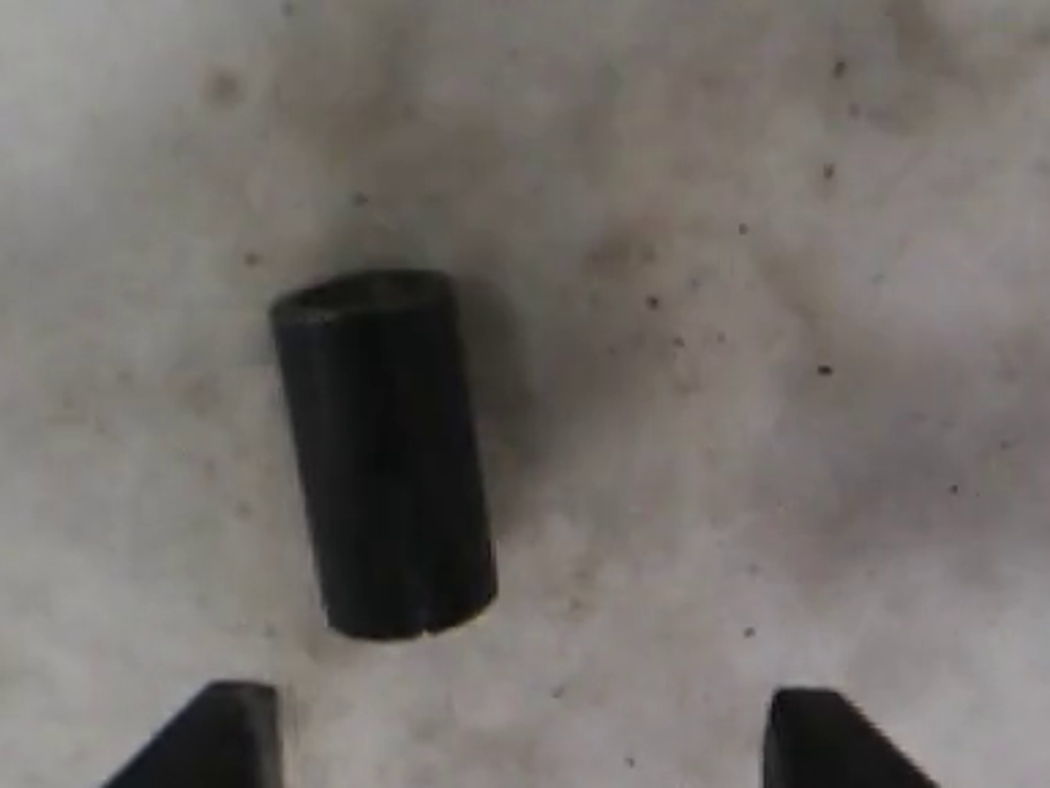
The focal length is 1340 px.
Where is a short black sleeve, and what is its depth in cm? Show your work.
Pixel: (385, 453)
Edge pixels: (298, 469), (475, 440)
Apparent size = sqrt((475 - 298)^2 + (469 - 440)^2) = 179 px
Real size: about 1.7 cm
Depth = focal length * real size / apparent size = 1340 * 1.7 / 179 = 12.7 cm
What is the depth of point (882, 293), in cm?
14.1
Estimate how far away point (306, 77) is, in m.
0.13
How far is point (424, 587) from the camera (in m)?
0.13
